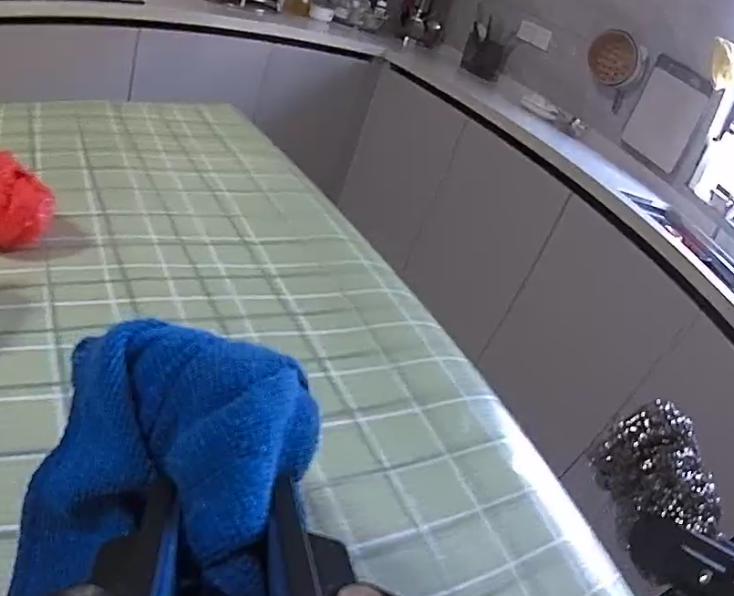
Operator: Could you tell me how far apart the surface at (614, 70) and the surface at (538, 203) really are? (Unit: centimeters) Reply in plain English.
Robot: A string stretched from the surface at (614, 70) to the surface at (538, 203) would measure 72.7 cm.
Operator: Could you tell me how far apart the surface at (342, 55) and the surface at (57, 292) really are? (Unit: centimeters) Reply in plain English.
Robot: A string stretched from the surface at (342, 55) to the surface at (57, 292) would measure 172.3 cm.
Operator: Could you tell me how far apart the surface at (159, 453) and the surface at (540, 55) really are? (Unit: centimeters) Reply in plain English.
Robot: A string stretched from the surface at (159, 453) to the surface at (540, 55) would measure 221.1 cm.
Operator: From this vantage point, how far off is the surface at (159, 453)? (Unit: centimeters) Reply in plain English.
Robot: The surface at (159, 453) lies at roughly 11.0 cm from the camera.
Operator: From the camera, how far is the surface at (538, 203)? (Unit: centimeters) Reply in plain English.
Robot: The surface at (538, 203) has a depth from the camera of 142.8 cm.
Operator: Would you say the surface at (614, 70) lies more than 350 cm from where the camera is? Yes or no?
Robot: No
